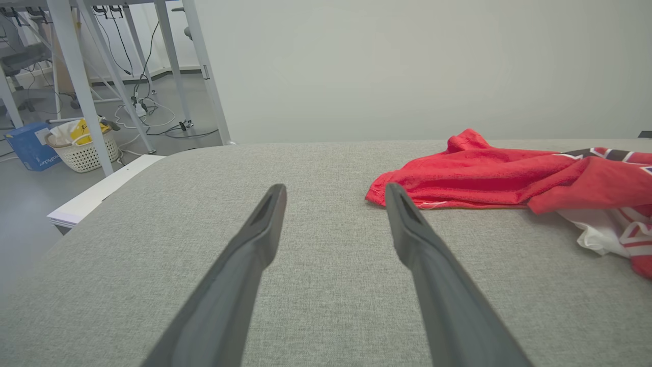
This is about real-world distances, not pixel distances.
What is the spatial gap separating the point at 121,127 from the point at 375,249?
1.883m

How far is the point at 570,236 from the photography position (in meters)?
0.231

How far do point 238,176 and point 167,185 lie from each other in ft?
0.333

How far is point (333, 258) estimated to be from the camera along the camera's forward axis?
226 millimetres

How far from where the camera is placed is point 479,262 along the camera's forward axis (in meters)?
0.214

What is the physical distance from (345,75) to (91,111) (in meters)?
0.903

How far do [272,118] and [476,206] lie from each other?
551 mm

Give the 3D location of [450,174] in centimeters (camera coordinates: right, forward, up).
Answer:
(13.5, 26.6, 0.1)

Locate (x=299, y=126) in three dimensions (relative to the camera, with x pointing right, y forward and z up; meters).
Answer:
(-0.071, 0.688, 0.135)

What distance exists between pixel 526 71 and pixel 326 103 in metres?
0.472

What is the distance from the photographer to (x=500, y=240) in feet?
0.761

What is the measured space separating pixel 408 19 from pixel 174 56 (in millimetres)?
1299

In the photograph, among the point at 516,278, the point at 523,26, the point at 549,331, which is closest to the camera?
the point at 549,331

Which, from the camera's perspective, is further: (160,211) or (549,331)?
(160,211)

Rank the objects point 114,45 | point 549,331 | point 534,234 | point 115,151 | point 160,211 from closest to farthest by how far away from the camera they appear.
point 549,331 < point 534,234 < point 160,211 < point 115,151 < point 114,45

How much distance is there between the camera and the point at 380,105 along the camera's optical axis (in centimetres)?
63.4

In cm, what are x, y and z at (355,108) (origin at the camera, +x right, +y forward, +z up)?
(8.0, 64.4, 17.2)

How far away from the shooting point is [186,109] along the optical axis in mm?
1488

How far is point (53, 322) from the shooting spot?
0.191m

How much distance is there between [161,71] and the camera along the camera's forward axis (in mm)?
2639

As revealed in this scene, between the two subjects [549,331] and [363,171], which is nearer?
[549,331]

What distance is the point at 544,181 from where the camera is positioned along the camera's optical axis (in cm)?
24.8
